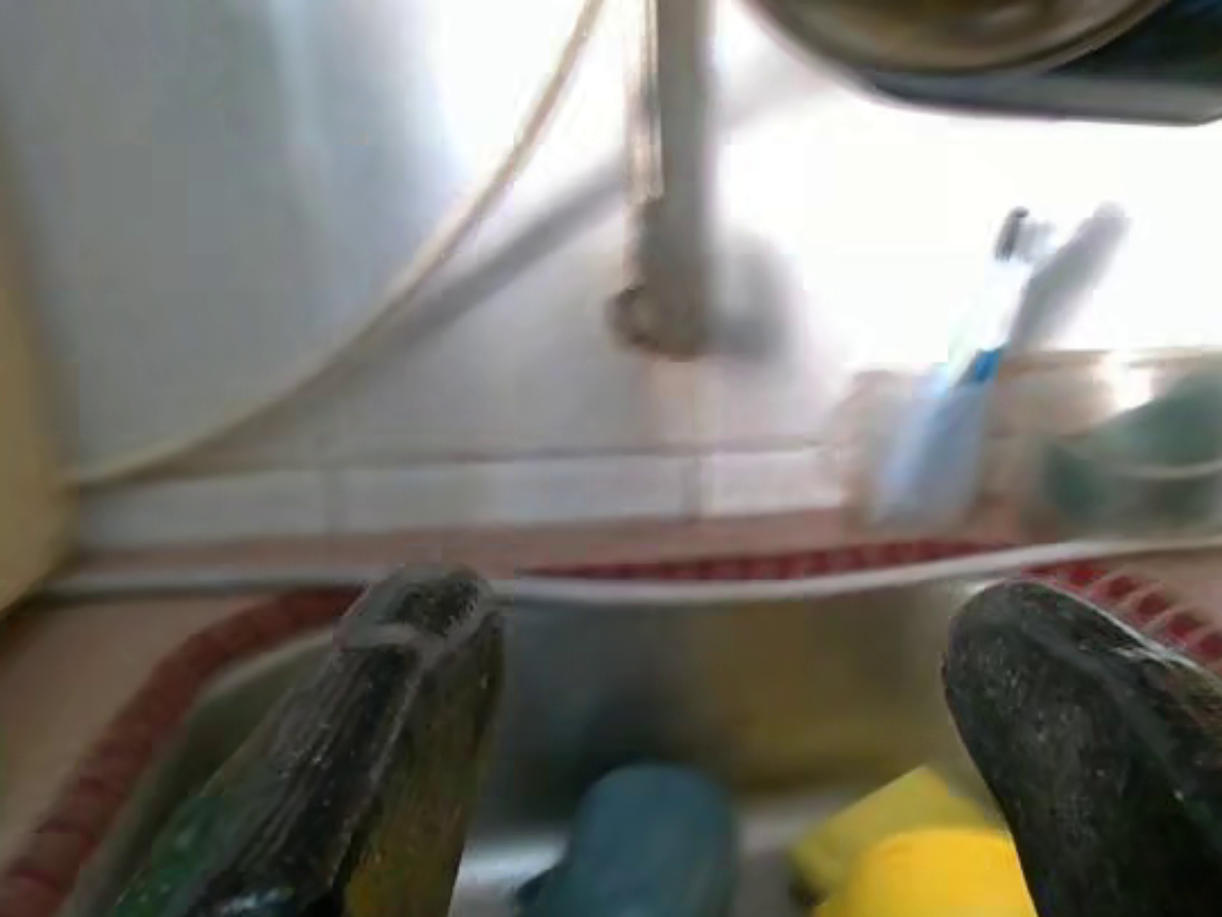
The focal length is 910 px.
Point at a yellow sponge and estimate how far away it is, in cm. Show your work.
Location: (917, 802)
Endpoints: (795, 864), (960, 794)
Size in the image = √((960 - 795)² + (864 - 794)²) = 179 px
True size ≈ 9.1 cm
Distance from the camera = focal length · true size / size in the image = 910 · 9.1 / 179 = 46.3 cm
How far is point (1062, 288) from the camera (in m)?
0.491
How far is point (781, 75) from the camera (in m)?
0.429
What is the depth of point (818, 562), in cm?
43.9
